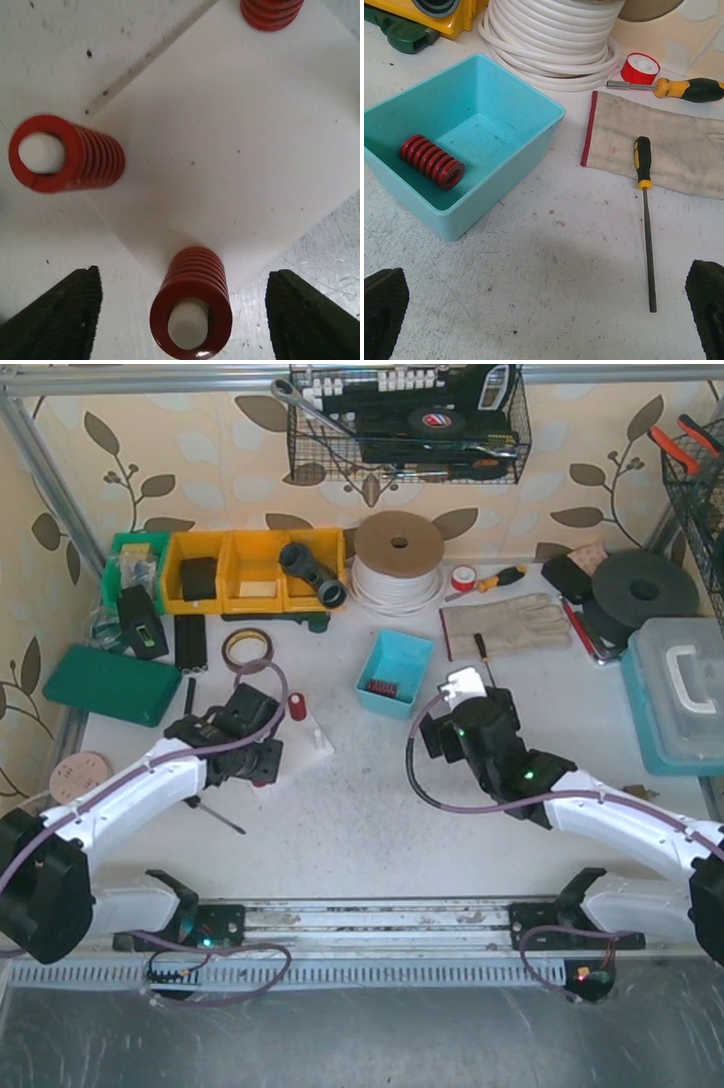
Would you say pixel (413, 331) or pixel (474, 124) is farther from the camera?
pixel (474, 124)
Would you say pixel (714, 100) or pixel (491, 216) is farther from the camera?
pixel (714, 100)
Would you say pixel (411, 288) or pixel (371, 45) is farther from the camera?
pixel (371, 45)
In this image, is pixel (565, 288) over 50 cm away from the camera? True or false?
False.
